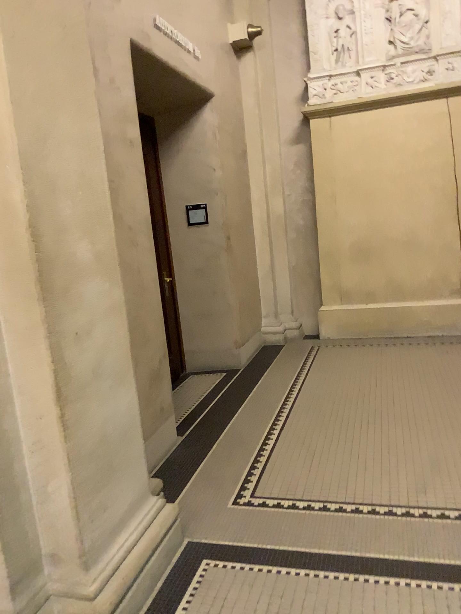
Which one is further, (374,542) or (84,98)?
(374,542)

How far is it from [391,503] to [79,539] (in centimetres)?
154

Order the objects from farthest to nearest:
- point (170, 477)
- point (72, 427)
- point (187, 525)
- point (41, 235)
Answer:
point (170, 477)
point (187, 525)
point (72, 427)
point (41, 235)

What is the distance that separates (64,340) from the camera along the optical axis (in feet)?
5.93

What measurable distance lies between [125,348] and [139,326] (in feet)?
2.97

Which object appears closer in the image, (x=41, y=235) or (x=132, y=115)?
(x=41, y=235)

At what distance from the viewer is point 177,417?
3.93m

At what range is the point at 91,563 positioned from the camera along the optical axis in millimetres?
1921

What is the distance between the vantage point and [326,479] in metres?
2.87

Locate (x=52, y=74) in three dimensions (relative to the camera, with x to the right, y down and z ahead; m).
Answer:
(-0.63, -0.82, 1.81)

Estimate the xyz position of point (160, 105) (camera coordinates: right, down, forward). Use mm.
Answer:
(-633, -1794, 4586)

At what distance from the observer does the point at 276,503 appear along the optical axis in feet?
8.81

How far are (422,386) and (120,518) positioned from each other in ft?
9.46

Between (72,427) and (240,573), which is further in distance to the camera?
(240,573)

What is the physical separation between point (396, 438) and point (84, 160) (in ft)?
8.27

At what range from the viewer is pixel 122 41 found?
123 inches

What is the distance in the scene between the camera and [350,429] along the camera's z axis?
3494 millimetres

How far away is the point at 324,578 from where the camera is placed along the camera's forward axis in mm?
2115

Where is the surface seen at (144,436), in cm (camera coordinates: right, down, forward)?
(-53, 79, 307)

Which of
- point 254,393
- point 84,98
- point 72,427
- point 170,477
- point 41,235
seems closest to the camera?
point 41,235

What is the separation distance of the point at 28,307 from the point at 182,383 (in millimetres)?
3177

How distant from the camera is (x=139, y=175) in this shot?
332cm

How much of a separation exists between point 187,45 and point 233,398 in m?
2.97
